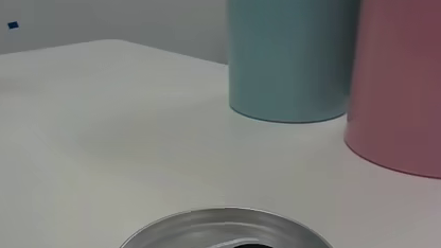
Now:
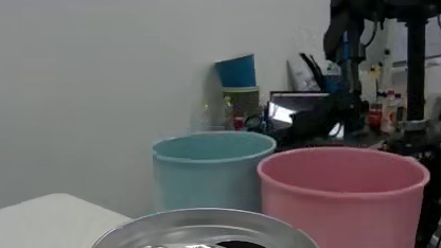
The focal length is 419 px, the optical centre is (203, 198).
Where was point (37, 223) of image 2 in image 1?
[87, 56]
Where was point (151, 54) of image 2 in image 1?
out of view
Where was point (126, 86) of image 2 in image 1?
out of view
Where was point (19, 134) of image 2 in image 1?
out of view
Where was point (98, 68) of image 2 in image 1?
out of view
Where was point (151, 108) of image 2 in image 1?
out of view
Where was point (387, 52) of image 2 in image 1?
out of view
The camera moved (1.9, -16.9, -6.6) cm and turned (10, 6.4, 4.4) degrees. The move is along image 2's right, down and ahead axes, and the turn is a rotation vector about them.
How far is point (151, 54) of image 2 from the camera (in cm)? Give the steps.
In image 1: out of view, so can't triangulate
Depth: about 183.0 cm
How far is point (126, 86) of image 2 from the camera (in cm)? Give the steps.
In image 1: out of view, so can't triangulate
Depth: about 177.6 cm
